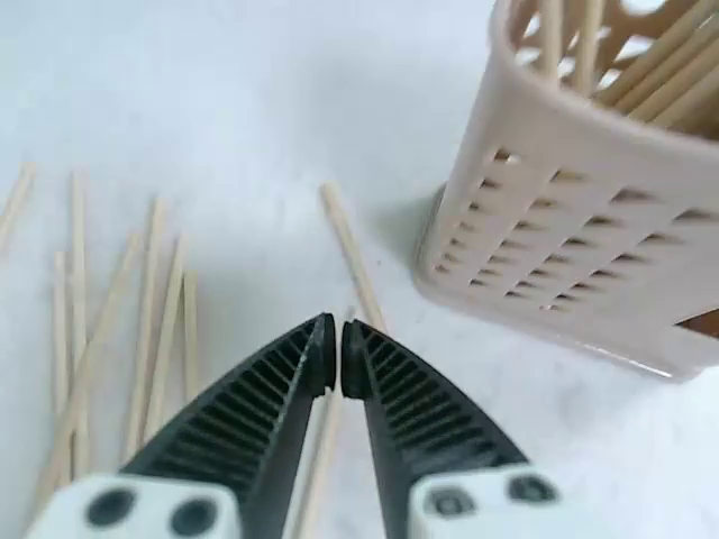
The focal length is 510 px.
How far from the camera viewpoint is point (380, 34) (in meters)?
0.343

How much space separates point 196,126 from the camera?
302 mm

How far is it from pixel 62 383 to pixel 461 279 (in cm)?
18.9

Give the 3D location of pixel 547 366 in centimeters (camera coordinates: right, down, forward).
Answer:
(8.7, 4.7, 24.8)

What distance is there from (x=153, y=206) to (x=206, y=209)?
28mm

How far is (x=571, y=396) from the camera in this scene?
0.242 metres

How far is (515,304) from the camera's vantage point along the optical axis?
0.236 metres

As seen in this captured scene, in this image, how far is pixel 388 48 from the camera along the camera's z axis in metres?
0.337

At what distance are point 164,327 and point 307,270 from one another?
0.075m

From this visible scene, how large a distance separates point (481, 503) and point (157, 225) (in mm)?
245

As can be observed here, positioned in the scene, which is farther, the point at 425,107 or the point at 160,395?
the point at 425,107

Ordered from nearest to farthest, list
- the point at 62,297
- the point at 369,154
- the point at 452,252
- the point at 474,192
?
the point at 474,192 → the point at 452,252 → the point at 62,297 → the point at 369,154

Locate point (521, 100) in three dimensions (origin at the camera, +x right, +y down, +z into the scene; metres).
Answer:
(0.036, -0.040, 0.121)

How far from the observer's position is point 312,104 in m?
0.314

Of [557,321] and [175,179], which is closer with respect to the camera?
[557,321]

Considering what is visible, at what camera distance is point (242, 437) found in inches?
3.55

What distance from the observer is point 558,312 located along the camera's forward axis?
0.227 m

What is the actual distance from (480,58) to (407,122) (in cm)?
7.5

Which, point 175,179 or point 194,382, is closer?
point 194,382

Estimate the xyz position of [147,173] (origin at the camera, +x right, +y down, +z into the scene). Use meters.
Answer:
(-0.125, -0.054, 0.286)

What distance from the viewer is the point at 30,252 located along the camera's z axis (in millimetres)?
262

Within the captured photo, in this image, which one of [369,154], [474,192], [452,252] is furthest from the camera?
[369,154]

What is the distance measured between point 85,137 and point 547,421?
0.965ft
